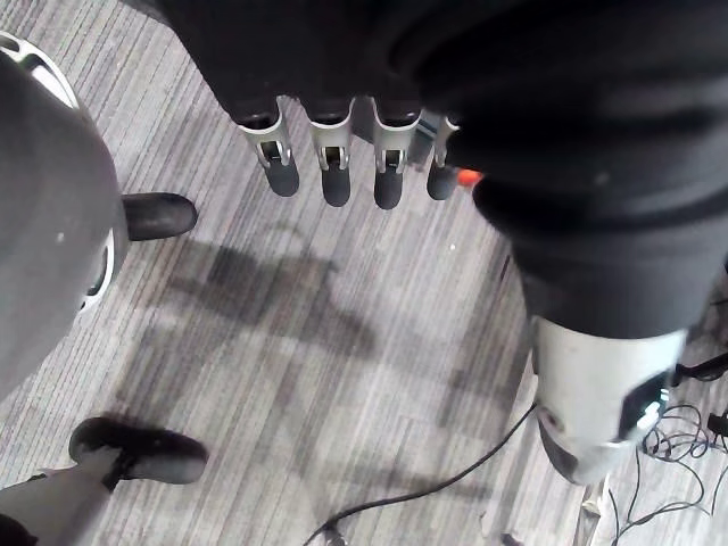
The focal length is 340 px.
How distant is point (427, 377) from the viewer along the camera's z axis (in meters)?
0.681

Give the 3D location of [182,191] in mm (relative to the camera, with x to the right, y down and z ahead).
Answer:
(-299, -142, 540)

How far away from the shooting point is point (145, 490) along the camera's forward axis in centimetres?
54.1

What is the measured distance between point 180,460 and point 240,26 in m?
0.629

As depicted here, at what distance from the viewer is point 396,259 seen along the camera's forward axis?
655 mm

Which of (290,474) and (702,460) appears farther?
(702,460)

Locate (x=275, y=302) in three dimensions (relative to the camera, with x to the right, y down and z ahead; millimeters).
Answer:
(-169, 32, 592)

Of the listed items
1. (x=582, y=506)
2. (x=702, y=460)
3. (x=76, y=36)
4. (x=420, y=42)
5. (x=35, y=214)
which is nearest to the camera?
(x=420, y=42)

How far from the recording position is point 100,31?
1.628 ft

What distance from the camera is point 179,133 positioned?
53.3 centimetres

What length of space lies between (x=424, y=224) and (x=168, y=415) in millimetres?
545

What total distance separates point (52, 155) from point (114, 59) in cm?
48.8

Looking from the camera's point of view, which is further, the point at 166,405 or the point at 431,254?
the point at 431,254

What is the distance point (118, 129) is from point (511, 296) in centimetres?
74.4

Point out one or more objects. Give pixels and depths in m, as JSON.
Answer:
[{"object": "carpet", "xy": [295, 340], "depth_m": 0.605}]

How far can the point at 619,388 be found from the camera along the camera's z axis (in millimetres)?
83

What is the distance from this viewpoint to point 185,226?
0.533 meters

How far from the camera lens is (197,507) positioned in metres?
0.567
